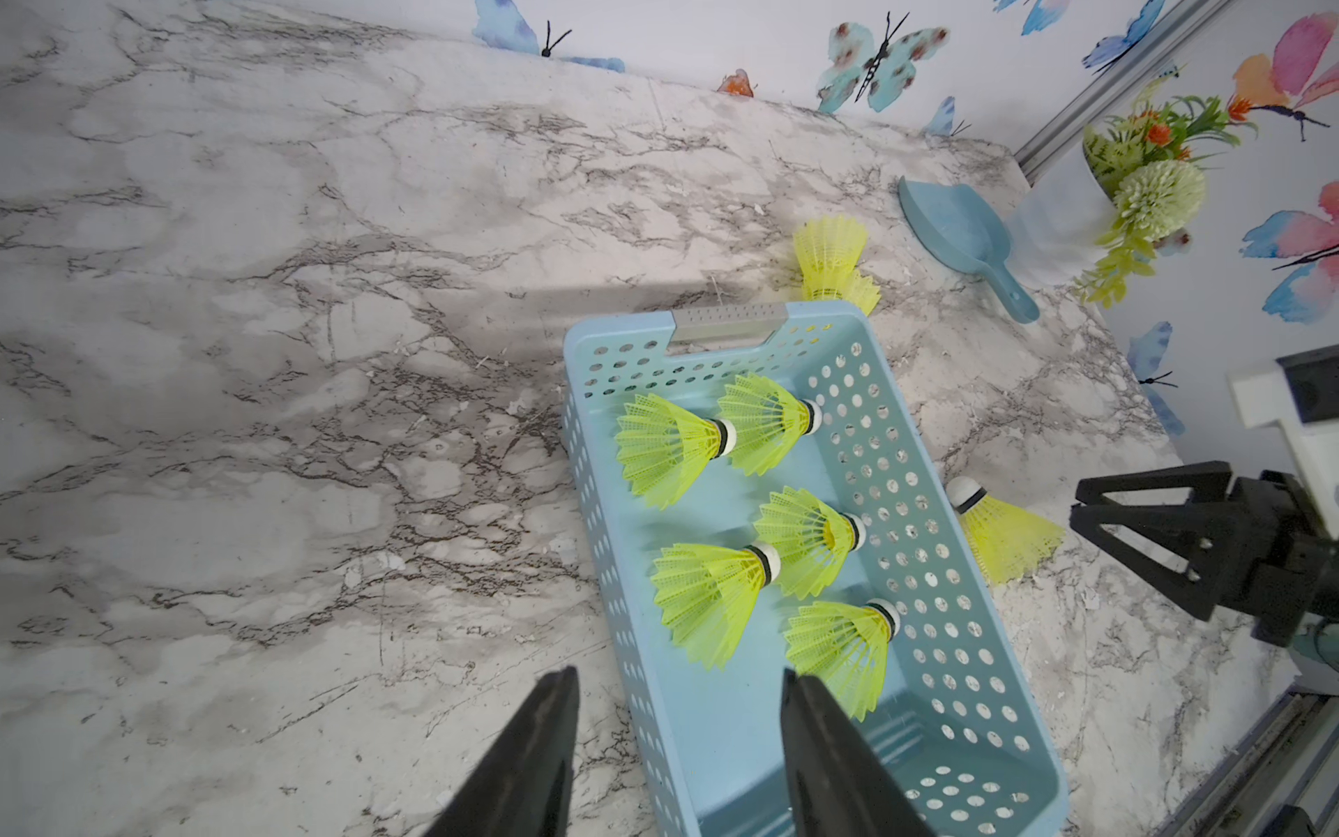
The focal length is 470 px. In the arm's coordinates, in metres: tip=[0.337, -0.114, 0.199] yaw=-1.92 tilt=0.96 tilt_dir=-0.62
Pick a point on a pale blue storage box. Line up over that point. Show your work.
Pale blue storage box: at (904, 521)
Going straight down, the gripper lands at: (552, 674)
Error right in the image ≈ 0.209 m
Error up in the image ≈ 0.084 m
Image right, in the arm's axes = (cos(yaw), sin(yaw)) = (cos(-1.92), sin(-1.92)) = (-0.342, -0.940)
Image up, in the arm's axes = (-sin(yaw), cos(yaw)) = (0.940, -0.342)
Move = error right · image right + error up · image up = 0.209 · (-0.342, -0.940) + 0.084 · (0.940, -0.342) = (0.007, -0.225) m
Target = tip + move = (0.337, -0.114) + (0.007, -0.225) = (0.344, -0.339) m
Distance to move = √(0.007² + (-0.225)²) = 0.225 m
Lined up before the move (within 0.02 m)? 0.225 ≥ 0.02, so no
